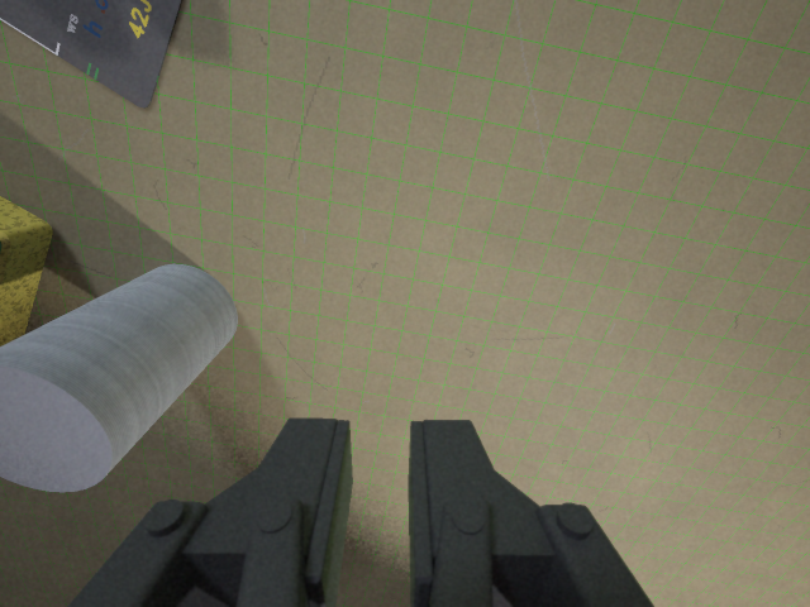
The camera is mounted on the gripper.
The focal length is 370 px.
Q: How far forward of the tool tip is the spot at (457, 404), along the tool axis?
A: Approximately 8.0 cm.
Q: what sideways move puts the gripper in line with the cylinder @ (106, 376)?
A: About 7.2 cm to the left, I think.
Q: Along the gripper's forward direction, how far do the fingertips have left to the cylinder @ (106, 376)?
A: Something like 2.3 cm.
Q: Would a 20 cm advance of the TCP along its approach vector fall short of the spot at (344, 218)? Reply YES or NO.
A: NO
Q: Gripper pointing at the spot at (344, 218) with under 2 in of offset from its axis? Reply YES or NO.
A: YES
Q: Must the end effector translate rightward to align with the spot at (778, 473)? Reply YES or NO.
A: YES
